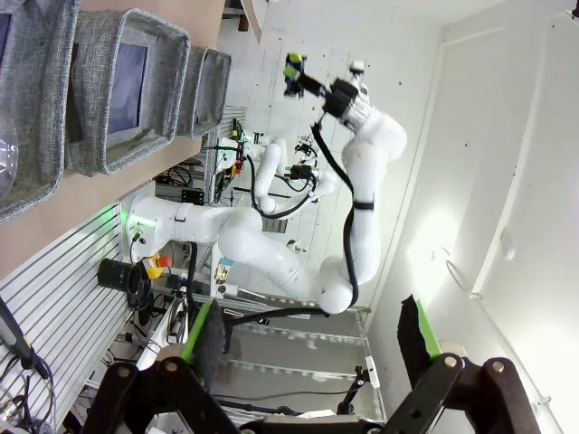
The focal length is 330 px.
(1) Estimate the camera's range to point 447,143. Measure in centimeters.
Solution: 288.5 cm
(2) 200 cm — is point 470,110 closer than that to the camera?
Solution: no
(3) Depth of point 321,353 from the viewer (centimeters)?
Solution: 357.7 cm
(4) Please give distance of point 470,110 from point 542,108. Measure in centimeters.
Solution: 96.7 cm
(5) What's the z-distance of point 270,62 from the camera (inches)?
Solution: 127.3 in
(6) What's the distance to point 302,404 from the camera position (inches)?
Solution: 113.5 in
